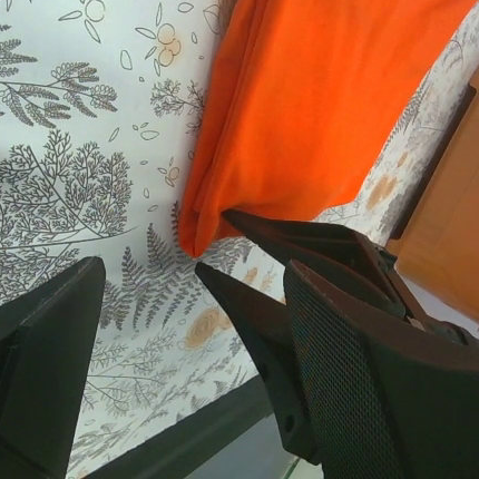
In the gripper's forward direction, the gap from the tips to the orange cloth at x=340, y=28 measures 14.6 centimetres.
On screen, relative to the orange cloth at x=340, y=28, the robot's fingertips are lower.
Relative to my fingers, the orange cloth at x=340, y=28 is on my right.
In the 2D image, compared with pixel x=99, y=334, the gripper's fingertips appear higher.
